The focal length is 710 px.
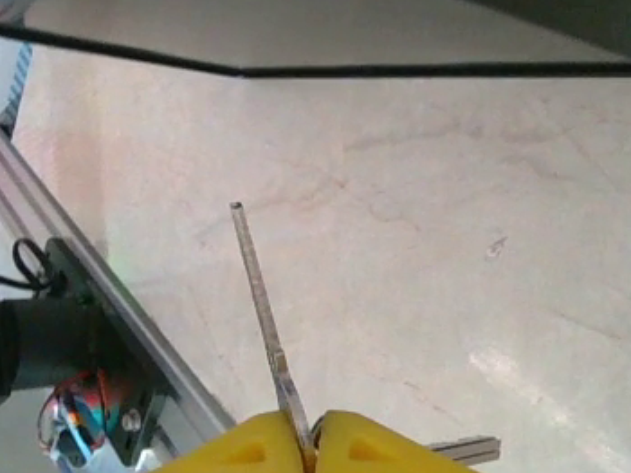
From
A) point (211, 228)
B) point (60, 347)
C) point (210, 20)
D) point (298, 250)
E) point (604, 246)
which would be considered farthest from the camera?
point (60, 347)

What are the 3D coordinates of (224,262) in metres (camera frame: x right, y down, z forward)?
(-0.053, 0.015, 0.410)

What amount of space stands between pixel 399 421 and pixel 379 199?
0.098m

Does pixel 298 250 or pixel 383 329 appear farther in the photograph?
pixel 298 250

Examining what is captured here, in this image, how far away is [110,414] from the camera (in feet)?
1.585

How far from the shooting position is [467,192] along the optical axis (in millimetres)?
290

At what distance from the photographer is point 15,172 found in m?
0.654

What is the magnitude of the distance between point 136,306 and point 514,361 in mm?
288

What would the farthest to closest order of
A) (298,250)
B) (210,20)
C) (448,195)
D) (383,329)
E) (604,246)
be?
(298,250)
(383,329)
(448,195)
(604,246)
(210,20)

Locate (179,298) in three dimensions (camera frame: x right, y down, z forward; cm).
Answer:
(-8.5, 3.8, 44.4)

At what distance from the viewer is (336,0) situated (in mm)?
163

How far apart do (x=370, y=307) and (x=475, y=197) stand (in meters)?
0.074

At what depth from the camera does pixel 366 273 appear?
0.330 metres

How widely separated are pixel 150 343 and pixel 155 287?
3.7 cm

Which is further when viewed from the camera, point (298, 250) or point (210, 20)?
point (298, 250)

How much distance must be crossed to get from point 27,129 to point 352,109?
1.353 feet

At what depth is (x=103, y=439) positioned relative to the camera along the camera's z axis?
493 millimetres

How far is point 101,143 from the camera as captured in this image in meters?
0.529

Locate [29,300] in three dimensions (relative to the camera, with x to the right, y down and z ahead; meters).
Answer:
(-0.197, 0.044, 0.485)

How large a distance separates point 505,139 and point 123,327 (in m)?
0.308

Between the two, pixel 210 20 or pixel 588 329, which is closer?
pixel 210 20

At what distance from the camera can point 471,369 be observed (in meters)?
0.288

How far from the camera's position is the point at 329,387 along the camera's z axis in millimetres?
346
